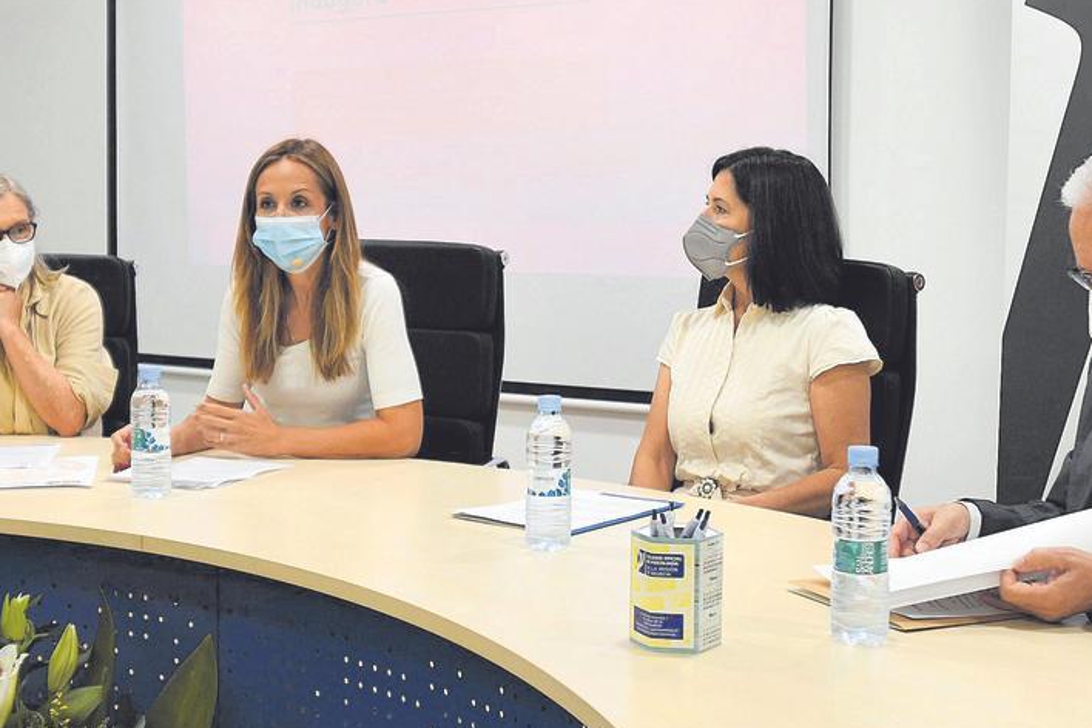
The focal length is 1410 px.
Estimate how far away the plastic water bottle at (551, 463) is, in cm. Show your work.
Edge pixels: (548, 395), (548, 550)
Actual span ≈ 21.2 cm
Span in pixels = 550 - 395 = 155 px
Depth = focal length · actual span / span in pixels = 1410 · 21.2 / 155 = 192.9 cm
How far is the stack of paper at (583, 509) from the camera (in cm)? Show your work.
Edge pixels: (456, 510), (664, 510)
Actual span ≈ 31.1 cm
Span in pixels = 664 - 456 = 208 px
Depth = focal length · actual span / span in pixels = 1410 · 31.1 / 208 = 210.8 cm
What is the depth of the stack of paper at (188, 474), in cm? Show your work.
Edge pixels: (115, 472), (271, 472)
Actual span ≈ 26.6 cm
Span in pixels = 271 - 115 = 156 px
Depth = focal length · actual span / span in pixels = 1410 · 26.6 / 156 = 240.4 cm
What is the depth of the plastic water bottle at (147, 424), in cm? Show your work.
Edge pixels: (150, 367), (149, 497)
Actual span ≈ 20.8 cm
Span in pixels = √((150 - 149)² + (497 - 367)²) = 130 px
Depth = focal length · actual span / span in pixels = 1410 · 20.8 / 130 = 225.6 cm
